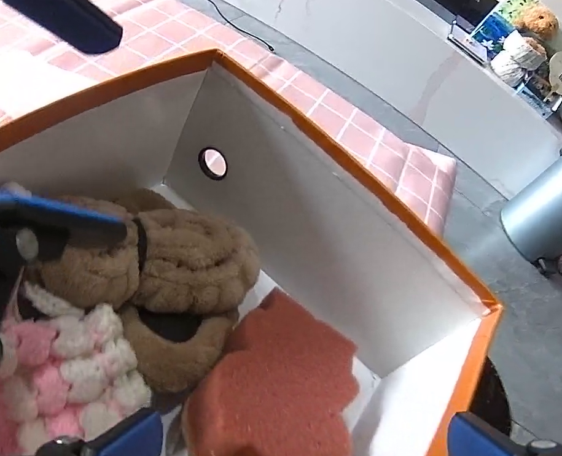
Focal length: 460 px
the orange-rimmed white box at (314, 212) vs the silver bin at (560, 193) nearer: The orange-rimmed white box.
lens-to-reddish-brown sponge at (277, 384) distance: 0.7 feet.
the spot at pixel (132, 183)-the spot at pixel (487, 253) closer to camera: The spot at pixel (132, 183).
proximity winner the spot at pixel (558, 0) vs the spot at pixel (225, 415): The spot at pixel (225, 415).
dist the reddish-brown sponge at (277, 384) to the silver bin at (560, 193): 4.3 feet.
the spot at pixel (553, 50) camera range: 4.2 feet.
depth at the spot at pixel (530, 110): 4.2 feet.
